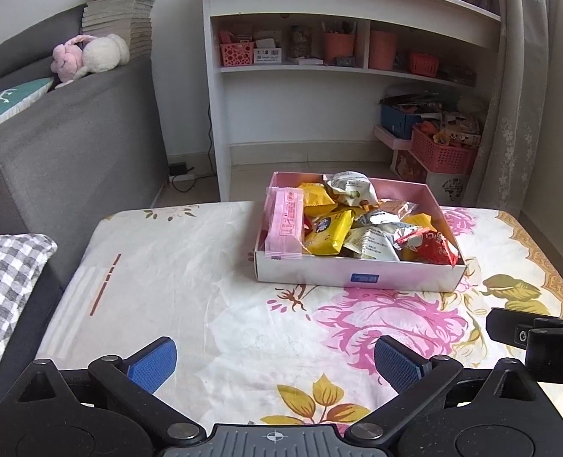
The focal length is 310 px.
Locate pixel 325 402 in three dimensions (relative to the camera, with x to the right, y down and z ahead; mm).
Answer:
(40, 153, 245)

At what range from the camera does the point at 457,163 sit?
0.931 meters

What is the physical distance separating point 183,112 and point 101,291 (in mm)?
917

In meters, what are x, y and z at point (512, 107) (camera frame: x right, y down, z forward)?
(0.652, -0.367, 0.666)

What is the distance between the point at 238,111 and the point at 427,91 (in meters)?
0.750

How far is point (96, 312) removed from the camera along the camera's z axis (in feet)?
1.053

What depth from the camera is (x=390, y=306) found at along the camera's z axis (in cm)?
32.9

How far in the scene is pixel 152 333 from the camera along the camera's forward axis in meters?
0.303

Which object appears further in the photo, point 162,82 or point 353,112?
point 353,112

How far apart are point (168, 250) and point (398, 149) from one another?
108.6 cm

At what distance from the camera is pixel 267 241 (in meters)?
0.332

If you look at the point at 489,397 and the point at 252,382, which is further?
the point at 252,382

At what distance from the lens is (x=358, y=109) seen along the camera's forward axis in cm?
120.5

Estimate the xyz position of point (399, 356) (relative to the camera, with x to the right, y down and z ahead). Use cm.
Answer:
(4.6, 4.8, 10.7)

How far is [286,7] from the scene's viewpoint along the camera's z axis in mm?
625

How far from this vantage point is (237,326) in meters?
0.314

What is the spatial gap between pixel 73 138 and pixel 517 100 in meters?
1.095

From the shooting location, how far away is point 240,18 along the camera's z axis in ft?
2.983

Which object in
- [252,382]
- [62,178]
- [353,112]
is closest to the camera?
[252,382]

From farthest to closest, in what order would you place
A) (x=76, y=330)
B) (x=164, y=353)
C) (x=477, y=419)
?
(x=76, y=330)
(x=164, y=353)
(x=477, y=419)

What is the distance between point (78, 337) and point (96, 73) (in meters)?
0.659

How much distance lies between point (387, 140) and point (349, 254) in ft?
3.065

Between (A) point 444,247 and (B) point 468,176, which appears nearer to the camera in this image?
(A) point 444,247
